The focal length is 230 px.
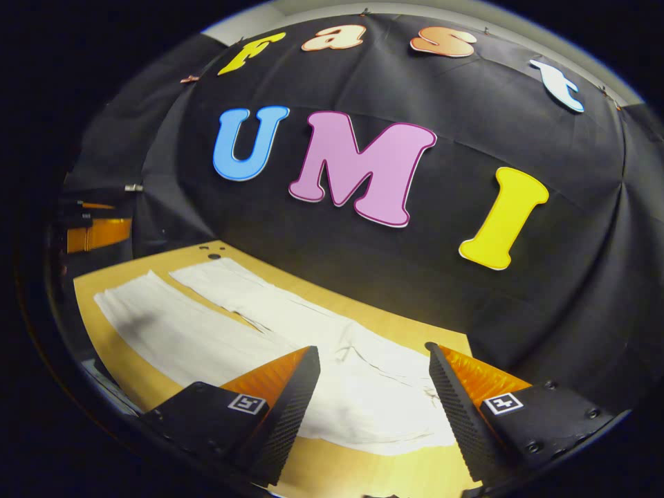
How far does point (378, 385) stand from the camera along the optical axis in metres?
0.363

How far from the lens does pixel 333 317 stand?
59.3 cm

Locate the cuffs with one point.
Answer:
[120, 297]

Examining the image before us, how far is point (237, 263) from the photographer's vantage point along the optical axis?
30.46 inches

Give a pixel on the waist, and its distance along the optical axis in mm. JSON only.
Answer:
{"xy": [380, 404], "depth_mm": 309}

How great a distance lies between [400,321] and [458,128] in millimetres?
656

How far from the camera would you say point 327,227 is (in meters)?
0.643

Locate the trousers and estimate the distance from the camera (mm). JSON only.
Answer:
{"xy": [221, 331], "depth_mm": 446}

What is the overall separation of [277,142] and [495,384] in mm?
740

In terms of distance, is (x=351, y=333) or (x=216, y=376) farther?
(x=351, y=333)

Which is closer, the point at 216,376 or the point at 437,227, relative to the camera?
the point at 216,376

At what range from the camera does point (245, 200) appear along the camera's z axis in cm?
72.5

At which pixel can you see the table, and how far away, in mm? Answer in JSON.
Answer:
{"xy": [408, 331], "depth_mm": 596}

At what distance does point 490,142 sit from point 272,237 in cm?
72.6

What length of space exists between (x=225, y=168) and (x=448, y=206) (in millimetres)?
715

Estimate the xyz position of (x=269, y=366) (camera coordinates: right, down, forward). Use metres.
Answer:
(-0.041, 0.079, 0.113)

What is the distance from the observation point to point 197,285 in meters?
0.582

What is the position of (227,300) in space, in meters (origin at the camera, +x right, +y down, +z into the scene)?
(-0.301, 0.158, 0.563)

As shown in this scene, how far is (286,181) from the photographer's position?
0.640m

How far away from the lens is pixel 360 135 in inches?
19.55

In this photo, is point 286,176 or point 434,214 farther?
point 286,176
